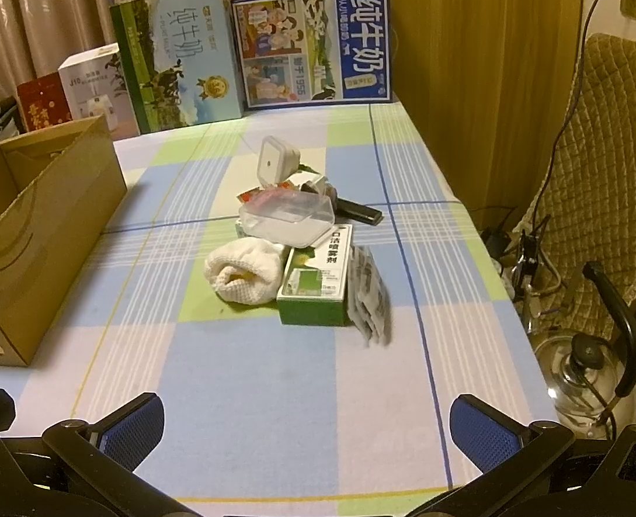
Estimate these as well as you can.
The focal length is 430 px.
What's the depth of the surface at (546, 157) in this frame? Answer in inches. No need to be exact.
Measured from the camera, the surface at (546, 157) is 40 in away.
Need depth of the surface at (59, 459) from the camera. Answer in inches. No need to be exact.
The distance between the lens and the surface at (59, 459) is 3 in.
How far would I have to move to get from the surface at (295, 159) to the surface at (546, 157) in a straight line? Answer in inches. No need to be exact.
The straight-line distance between the surface at (295, 159) and the surface at (546, 157) is 31 in.
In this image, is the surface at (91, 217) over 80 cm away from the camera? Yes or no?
no
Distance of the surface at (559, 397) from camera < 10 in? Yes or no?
no
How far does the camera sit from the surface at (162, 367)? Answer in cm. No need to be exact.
Looking through the camera, the surface at (162, 367) is about 36 cm away.
